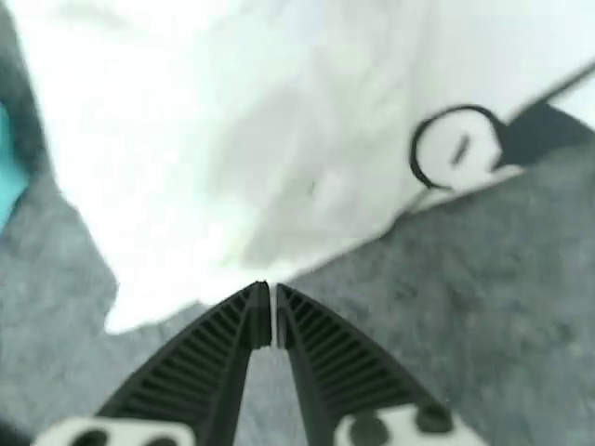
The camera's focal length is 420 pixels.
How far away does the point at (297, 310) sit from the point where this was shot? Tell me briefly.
Close to 11.9cm.

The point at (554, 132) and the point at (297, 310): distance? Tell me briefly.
About 12.2cm.

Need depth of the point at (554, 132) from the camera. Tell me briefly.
The camera is 16.1cm from the point at (554, 132).

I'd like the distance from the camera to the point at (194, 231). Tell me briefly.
Maybe 17.2cm.

